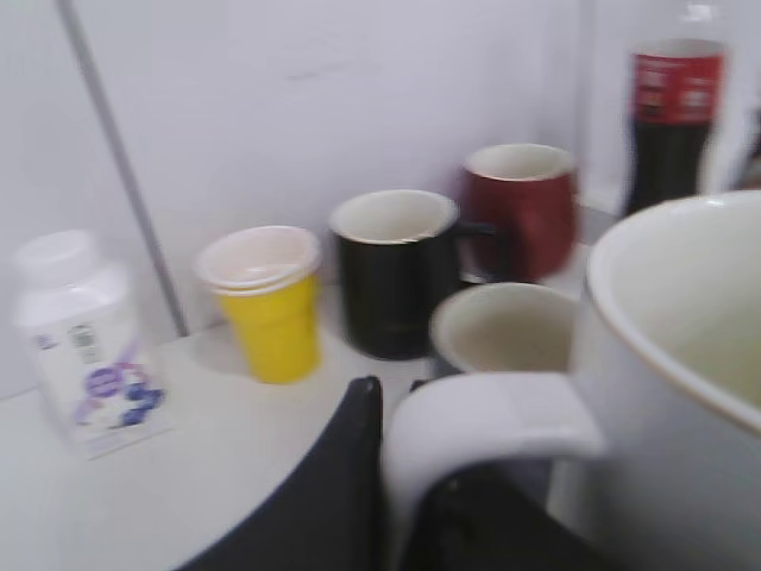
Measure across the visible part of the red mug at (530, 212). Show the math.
Physical size ≈ 8.2 cm
Edges: (465, 212), (576, 212)
Size in pixels = 576 − 465 = 111 px
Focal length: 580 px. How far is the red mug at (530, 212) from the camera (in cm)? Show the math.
Distance = focal length × physical size / size in pixels = 580 × 8.2 / 111 = 42.8 cm
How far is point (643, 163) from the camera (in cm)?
42.8
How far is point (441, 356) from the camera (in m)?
0.262
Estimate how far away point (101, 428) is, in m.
0.332
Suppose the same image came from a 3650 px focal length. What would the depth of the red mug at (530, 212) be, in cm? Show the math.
Distance = focal length × physical size / size in pixels = 3650 × 8.2 / 111 = 269.6 cm
